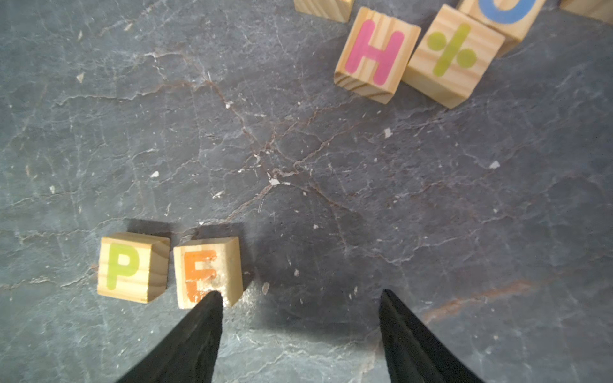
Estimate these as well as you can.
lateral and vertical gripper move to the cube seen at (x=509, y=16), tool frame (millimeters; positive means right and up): 91, 108
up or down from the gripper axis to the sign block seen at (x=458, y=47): up
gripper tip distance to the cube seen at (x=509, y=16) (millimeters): 150
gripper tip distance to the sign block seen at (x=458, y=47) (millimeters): 129
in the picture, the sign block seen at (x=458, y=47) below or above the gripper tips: above
